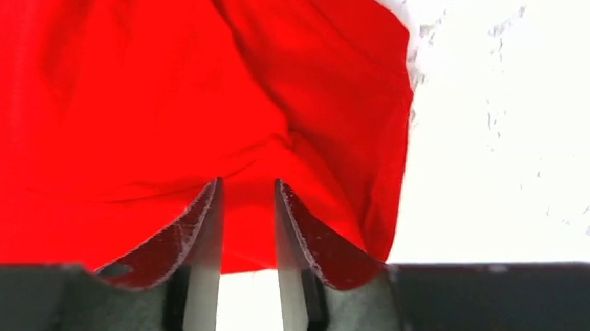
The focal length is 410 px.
Along where the gripper points, the separation between its tips and the red cloth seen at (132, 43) is 9.4 centimeters.
The side-to-side move that centers the gripper on the red cloth is 6.0 centimeters to the left.
